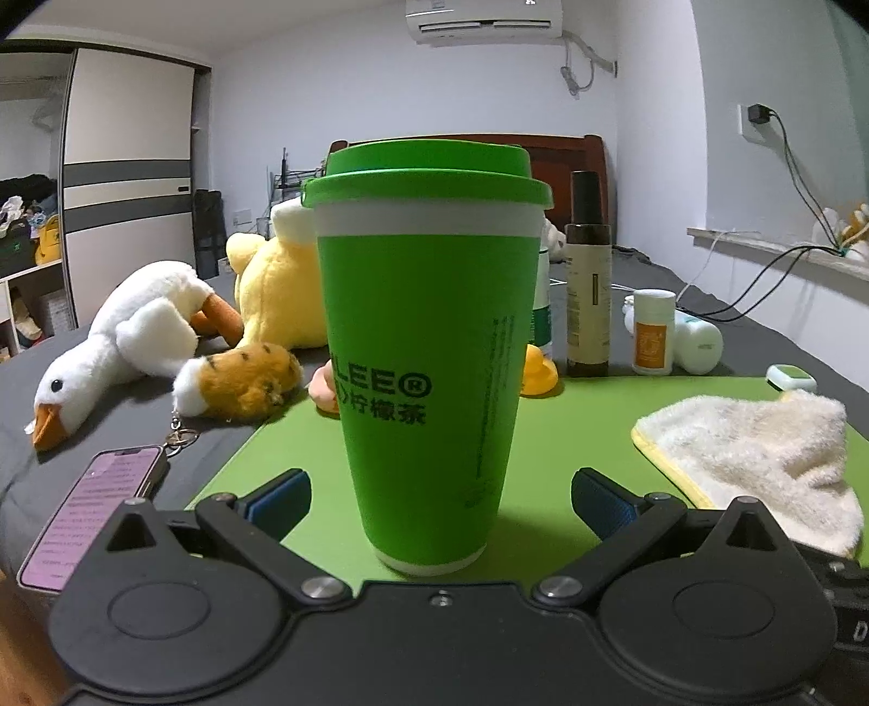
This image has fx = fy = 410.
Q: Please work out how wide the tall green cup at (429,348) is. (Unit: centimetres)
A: Just about 6.7 cm.
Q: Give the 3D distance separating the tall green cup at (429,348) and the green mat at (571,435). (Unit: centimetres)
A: Around 19.1 cm, point to point.
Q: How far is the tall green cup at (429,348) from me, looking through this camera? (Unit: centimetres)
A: Its depth is about 11.6 cm.
